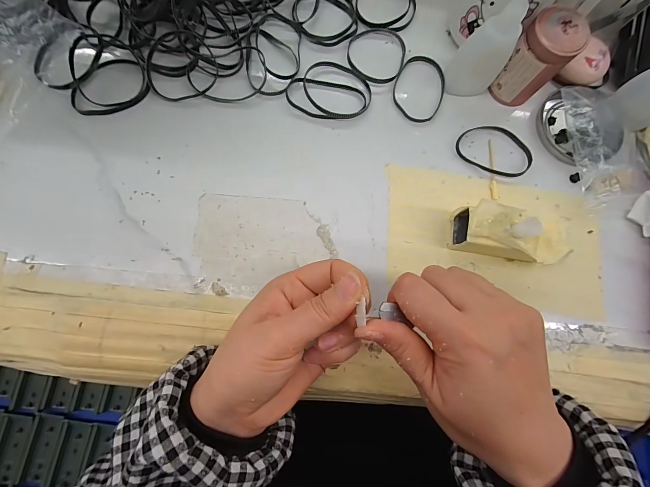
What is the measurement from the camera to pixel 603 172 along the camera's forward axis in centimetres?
27.1

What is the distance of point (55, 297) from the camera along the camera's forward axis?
0.769 ft

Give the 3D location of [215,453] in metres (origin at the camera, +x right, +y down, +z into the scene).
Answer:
(-0.061, 0.117, 0.168)

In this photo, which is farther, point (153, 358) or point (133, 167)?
point (133, 167)

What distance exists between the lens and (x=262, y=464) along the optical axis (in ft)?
0.606

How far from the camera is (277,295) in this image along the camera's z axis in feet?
0.623

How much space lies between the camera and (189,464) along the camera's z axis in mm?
156

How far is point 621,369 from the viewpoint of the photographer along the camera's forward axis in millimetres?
255

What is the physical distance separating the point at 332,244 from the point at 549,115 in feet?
0.829

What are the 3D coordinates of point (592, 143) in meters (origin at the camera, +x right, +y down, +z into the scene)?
(0.246, -0.092, 0.279)

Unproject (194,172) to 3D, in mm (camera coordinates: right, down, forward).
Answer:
(-114, -62, 265)

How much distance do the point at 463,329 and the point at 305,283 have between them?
94mm

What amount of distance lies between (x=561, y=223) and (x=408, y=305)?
0.569 feet

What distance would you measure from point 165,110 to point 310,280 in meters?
0.210

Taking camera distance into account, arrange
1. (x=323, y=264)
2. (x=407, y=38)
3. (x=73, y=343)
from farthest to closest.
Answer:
(x=407, y=38)
(x=73, y=343)
(x=323, y=264)

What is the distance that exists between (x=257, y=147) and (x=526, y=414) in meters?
0.265

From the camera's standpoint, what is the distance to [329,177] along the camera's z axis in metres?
0.270

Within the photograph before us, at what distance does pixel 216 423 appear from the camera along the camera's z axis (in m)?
0.177

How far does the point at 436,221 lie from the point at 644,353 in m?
0.205

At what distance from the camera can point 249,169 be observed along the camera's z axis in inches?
10.55

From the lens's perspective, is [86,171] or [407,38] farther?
[407,38]

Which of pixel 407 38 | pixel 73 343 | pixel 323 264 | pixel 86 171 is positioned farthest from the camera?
pixel 407 38

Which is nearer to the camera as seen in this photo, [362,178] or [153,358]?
[153,358]
